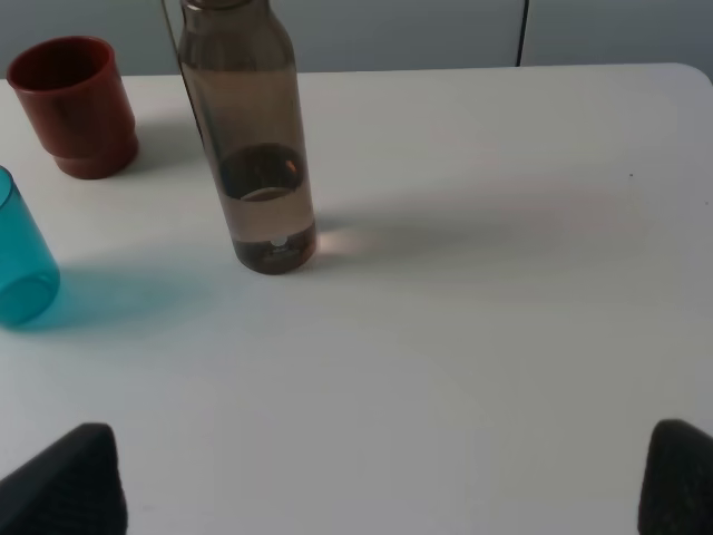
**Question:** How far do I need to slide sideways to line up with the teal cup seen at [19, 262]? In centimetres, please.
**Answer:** 20.6 to the left

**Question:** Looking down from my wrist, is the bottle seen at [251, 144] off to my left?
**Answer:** yes

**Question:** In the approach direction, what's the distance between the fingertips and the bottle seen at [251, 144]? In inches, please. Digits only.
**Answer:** 11.5

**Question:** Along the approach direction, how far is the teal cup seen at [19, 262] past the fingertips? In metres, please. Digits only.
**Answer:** 0.304

